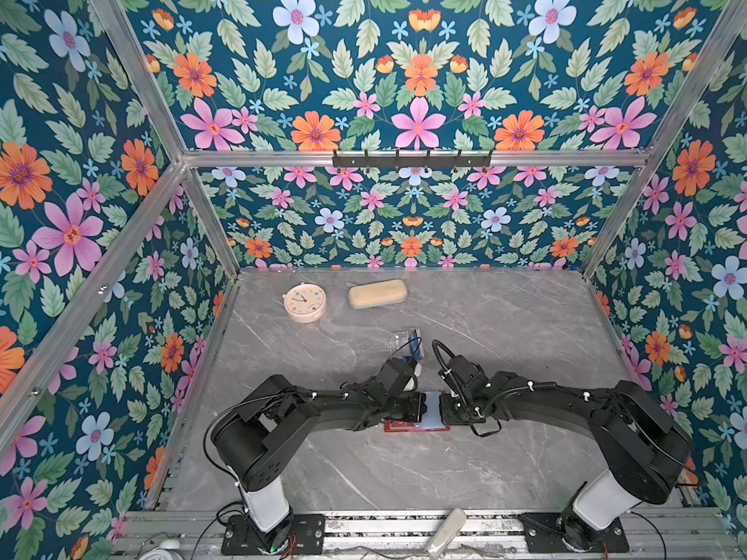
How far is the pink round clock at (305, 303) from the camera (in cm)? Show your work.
True span ≈ 12.8 cm
Edges: (284, 303), (326, 303)
Apparent span = 326 - 284 = 42 px
Focal length ≈ 370 px
Distance from the camera = focal length × true span / apparent span = 370 × 12.8 / 42 = 112.8 cm
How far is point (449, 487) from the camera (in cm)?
81.8
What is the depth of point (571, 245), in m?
1.20
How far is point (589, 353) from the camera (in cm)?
102.6
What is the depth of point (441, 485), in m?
0.82
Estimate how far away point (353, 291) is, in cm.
112.1
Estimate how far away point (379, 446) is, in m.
0.88
